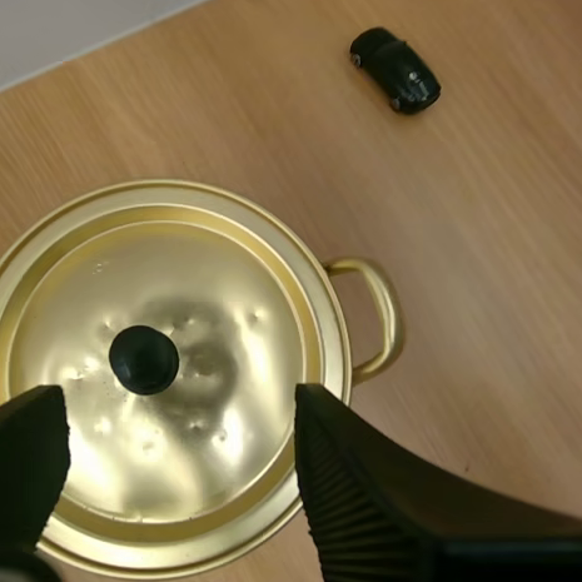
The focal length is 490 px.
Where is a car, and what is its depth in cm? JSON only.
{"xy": [397, 68], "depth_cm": 30.7}
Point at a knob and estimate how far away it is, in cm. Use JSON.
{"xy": [144, 358], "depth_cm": 18.3}
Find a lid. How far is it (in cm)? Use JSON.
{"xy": [223, 344], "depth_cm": 21.1}
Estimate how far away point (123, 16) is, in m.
0.32
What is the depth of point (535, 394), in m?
0.28
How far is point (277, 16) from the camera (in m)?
0.34
